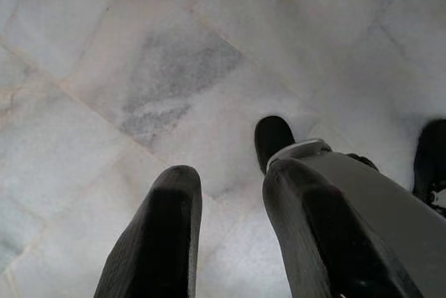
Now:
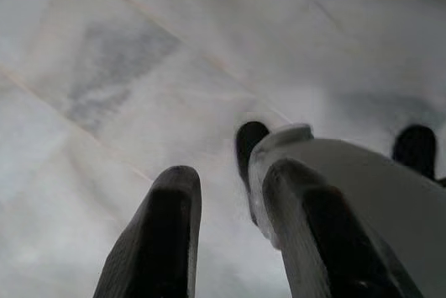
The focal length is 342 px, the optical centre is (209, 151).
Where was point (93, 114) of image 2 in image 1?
[150, 128]
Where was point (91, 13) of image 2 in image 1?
[151, 22]
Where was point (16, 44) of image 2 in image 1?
[66, 51]
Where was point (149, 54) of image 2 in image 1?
[212, 68]
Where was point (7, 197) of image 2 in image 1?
[50, 213]
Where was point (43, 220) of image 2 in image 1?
[90, 238]
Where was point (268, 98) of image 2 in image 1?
[331, 117]
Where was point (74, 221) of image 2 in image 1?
hidden
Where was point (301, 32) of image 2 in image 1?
[366, 53]
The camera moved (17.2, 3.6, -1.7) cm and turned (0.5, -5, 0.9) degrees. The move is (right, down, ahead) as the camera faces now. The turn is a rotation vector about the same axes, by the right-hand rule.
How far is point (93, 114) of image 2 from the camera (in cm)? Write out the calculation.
Match in image 1: (150, 128)
Lens distortion: small
Corrected for the turn = (150, 128) rotated by (-0.5, 5, -0.9) degrees = (180, 132)
Disparity in x = 180 - 93 = 87 px
Pixels from centre = 180 - 209 = -29 px
Depth = (focal length * move right - pixels from centre * move ahead) / disparity = (342 * 17.2 - (-29) * (-1.7)) / 87 = (5882.4 - 49.3) / 87 = 5833.1 / 87 = 67.0 cm
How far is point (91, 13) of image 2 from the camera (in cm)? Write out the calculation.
Match in image 1: (151, 22)
Lens distortion: small
Corrected for the turn = (151, 22) rotated by (-0.5, 5, -0.9) degrees = (180, 27)
Disparity in x = 180 - 91 = 89 px
Pixels from centre = 180 - 209 = -29 px
Depth = (focal length * move right - pixels from centre * move ahead) / disparity = (342 * 17.2 - (-29) * (-1.7)) / 89 = (5882.4 - 49.3) / 89 = 5833.1 / 89 = 65.5 cm
